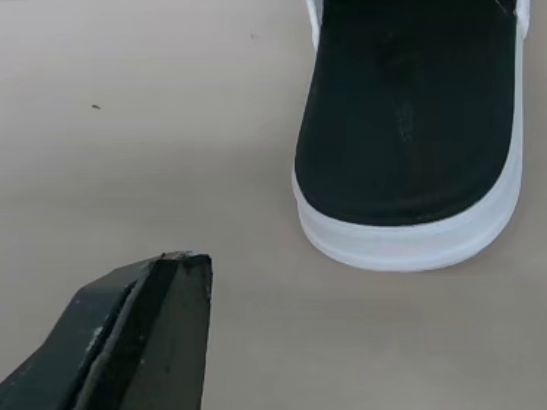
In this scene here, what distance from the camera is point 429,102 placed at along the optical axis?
19.5cm

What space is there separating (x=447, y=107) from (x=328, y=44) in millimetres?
57

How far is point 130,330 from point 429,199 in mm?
122

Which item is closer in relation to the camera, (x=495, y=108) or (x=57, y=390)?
(x=57, y=390)

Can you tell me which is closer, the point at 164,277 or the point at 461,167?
the point at 164,277

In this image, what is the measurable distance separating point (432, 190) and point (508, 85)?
0.053 meters

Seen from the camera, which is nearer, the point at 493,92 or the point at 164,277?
the point at 164,277

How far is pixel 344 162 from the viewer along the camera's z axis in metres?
0.190

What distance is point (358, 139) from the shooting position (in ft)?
0.638

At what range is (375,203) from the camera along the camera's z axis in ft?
0.578

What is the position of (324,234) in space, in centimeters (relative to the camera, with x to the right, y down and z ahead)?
(1.7, 1.0, 18.8)

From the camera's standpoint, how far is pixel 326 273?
0.628 feet

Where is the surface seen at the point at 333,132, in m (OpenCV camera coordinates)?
(0.021, -0.025, 0.199)

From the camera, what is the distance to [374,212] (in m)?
0.175

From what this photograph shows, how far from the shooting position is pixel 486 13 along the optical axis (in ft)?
0.689

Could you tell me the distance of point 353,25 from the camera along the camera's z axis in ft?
0.735

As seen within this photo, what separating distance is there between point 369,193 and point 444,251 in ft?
0.097

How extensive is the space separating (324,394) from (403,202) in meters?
0.062

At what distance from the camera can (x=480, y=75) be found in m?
0.196

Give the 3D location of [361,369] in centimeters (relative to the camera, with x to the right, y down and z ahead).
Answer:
(2.5, 4.8, 16.3)
